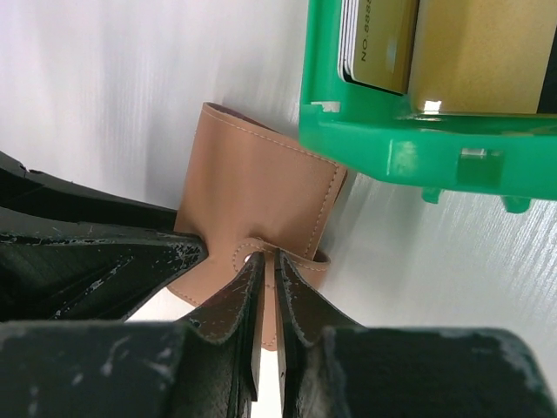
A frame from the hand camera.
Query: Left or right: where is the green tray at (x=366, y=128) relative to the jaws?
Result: right
